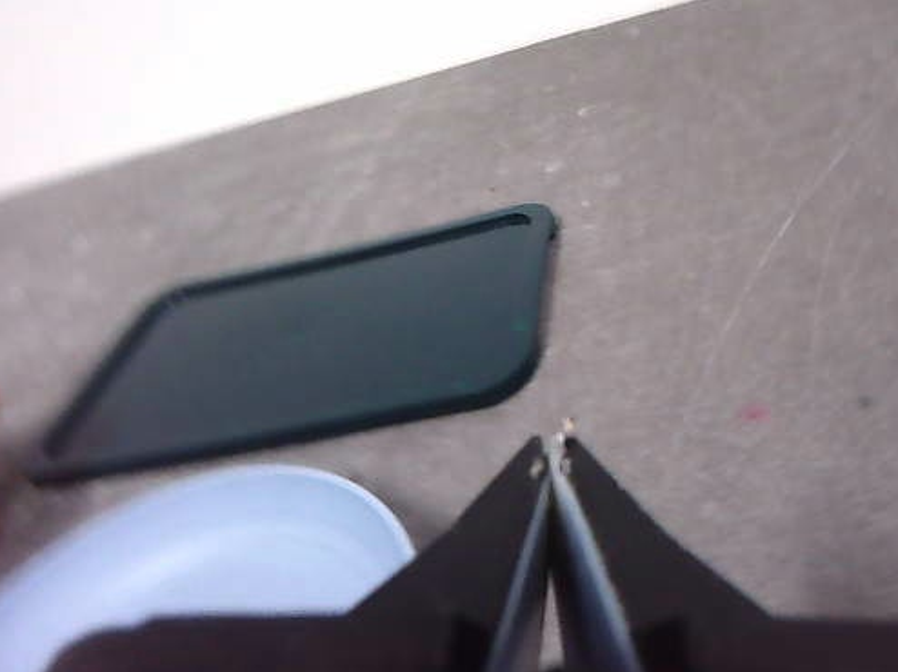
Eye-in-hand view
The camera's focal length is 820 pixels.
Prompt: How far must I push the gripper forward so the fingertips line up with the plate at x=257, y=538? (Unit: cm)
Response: 15.7 centimetres forward.

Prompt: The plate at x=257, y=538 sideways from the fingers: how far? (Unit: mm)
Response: Should be 114 millimetres to the left.

